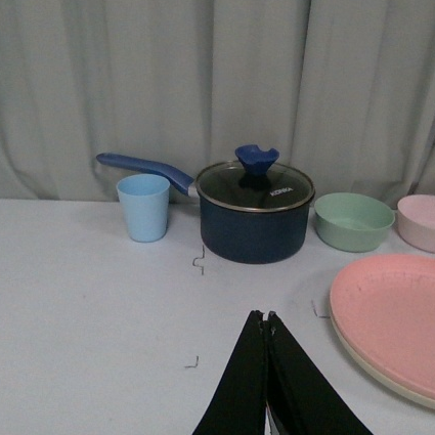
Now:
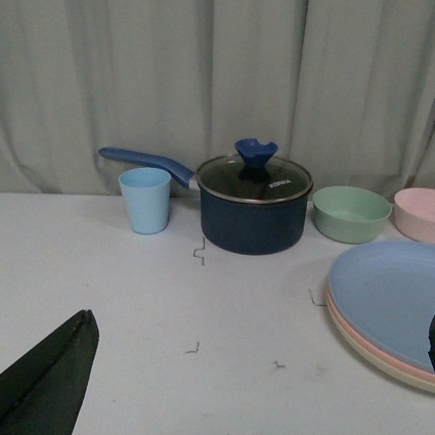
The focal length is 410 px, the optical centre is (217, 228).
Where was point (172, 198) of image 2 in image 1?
[171, 204]
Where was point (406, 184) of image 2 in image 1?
[410, 191]
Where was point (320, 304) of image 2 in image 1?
[323, 316]
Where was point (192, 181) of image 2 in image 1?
[192, 188]
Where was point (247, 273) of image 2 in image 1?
[247, 283]
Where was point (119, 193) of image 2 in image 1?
[117, 200]
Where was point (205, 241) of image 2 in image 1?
[204, 249]
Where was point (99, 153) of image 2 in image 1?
[97, 158]
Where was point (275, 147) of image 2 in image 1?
[277, 154]
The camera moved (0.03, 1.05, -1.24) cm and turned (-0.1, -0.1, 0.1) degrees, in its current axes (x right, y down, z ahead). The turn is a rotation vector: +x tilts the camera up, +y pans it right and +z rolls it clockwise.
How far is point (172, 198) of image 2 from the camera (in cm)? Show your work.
Same point in image 1: (171, 204)
Lens distortion: small
Corrected for the turn = (171, 204) rotated by (0.1, 0.1, -0.1) degrees = (172, 203)
Shift in y = 203 - 198 = 5 px, too small to triangulate
Depth by eye ~ 73.4 cm
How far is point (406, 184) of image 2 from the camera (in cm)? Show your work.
Same point in image 1: (410, 191)
Lens distortion: small
Corrected for the turn = (410, 191) rotated by (0.1, 0.1, -0.1) degrees = (411, 190)
Shift in y = 190 - 184 = 6 px, too small to triangulate
Depth by eye ~ 70.6 cm
